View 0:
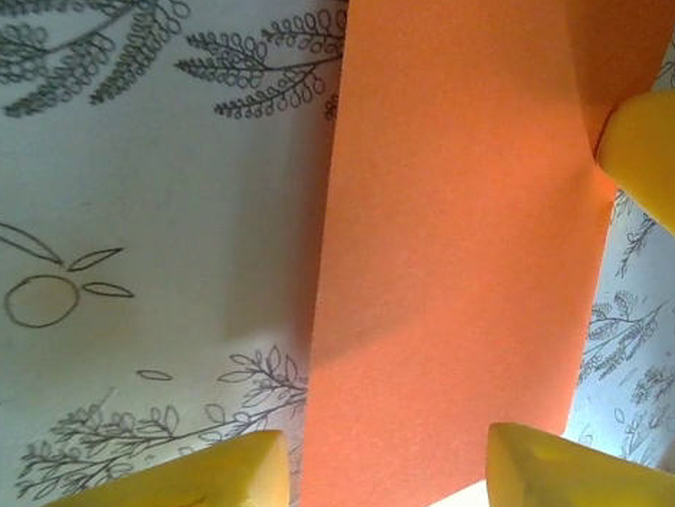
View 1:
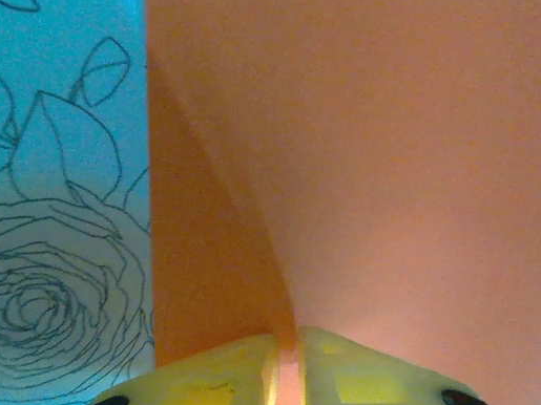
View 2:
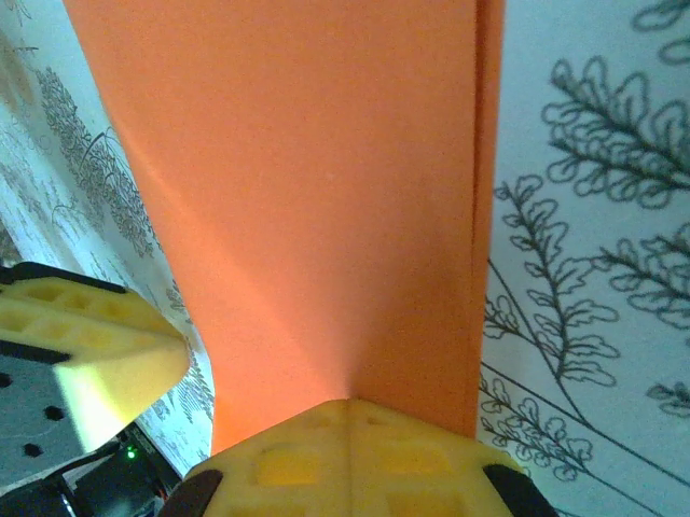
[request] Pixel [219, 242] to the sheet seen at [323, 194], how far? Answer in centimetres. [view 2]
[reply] 4.4
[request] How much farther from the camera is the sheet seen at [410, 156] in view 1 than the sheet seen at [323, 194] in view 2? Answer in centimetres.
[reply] 2.2
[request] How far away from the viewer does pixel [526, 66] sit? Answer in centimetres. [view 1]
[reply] 9.5
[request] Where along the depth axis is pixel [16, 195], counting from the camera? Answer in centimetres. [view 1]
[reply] 6.1
